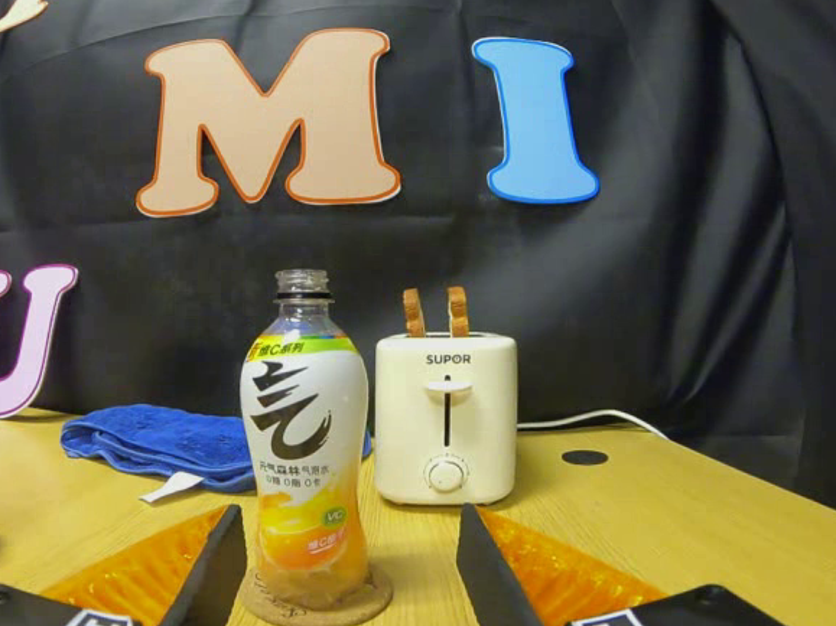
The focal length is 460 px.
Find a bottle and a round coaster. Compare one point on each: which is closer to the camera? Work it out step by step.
Bottle: at (305, 395), depth ~ 20.0 cm
Round coaster: at (368, 597), depth ~ 22.8 cm
Compare the depths: 20.0 < 22.8
Closer to the camera: bottle
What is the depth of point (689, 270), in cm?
59.4
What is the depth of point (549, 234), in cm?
61.9
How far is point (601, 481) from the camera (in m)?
0.394
